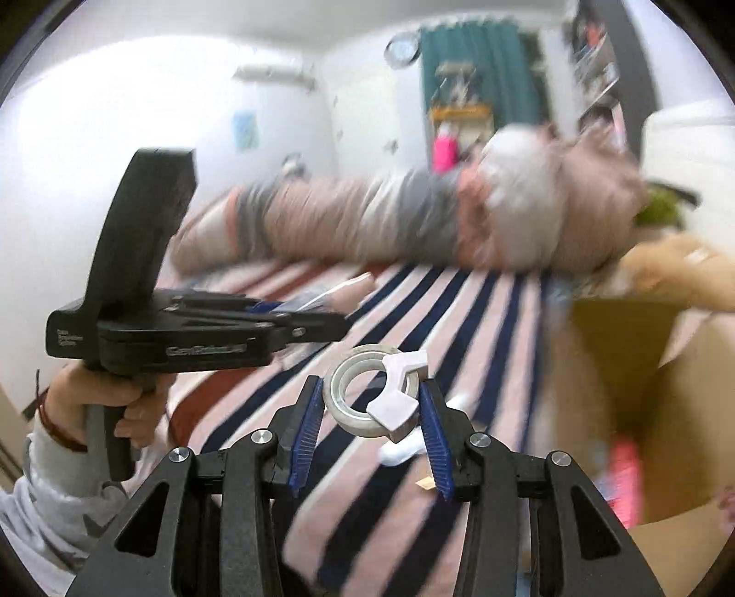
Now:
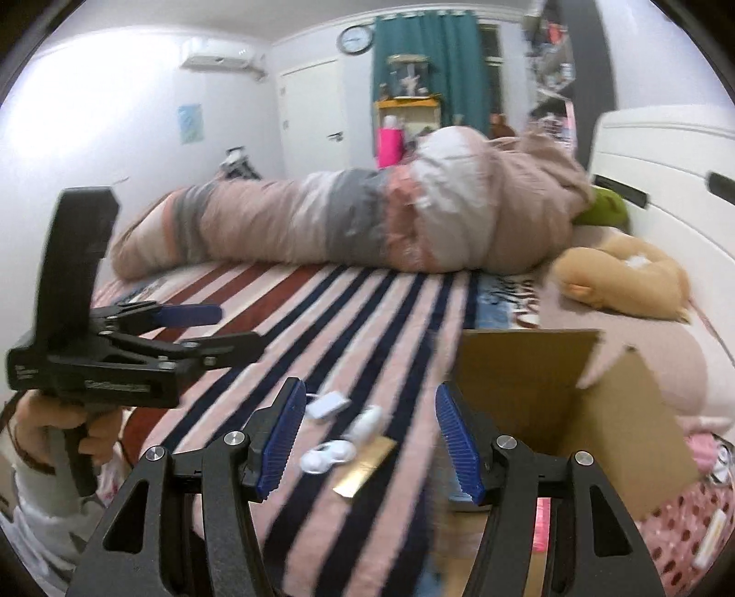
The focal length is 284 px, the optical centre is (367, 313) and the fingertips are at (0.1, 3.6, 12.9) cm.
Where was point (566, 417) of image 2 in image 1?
[649, 394]
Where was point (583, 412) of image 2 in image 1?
[667, 388]
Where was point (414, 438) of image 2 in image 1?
[501, 426]
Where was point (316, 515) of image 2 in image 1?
[394, 510]
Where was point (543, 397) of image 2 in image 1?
[632, 372]
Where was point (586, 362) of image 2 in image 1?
[669, 336]
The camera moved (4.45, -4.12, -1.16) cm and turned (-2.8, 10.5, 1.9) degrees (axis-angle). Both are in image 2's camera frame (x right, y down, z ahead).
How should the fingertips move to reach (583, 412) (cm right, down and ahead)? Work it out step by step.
Match in image 1: (667, 388)
Lens distortion: significant, but it mostly cancels in the depth
Corrected for the turn = (667, 388) rotated by (2.8, -10.5, -1.9) degrees = (573, 356)
Shift in y = 356 - 412 = -56 px
Pixels from centre = 356 - 313 = 43 px
Depth = (focal length × move down - pixels from centre × move ahead) / shift = (284 × (-4.12) - 43 × (-1.16)) / (-56) = (-1170.08 - (-49.88)) / (-56) = -1120.2 / (-56) = 20.0 cm
Right of the camera ≈ 20.6 cm
Down from the camera ≈ 9.4 cm
From the fingertips = (right, down, depth) - fingertips = (20.6, 9.4, 20.0) - (0.1, 3.6, 12.9) = (20.5, 5.8, 7.1) cm
If I closed now, would that point be between the fingertips? no
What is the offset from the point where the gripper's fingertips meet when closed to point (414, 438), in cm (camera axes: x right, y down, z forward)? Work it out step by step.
Match in image 1: (501, 426)
Lens distortion: too large to triangulate
Estimated depth ≈ 31.9 cm
Right of the camera ≈ 5.7 cm
Down from the camera ≈ 15.2 cm
From the fingertips = (right, down, depth) - fingertips = (5.7, 15.2, 31.9) - (0.1, 3.6, 12.9) = (5.6, 11.6, 19.0) cm
If I closed now, would that point be between the fingertips? no
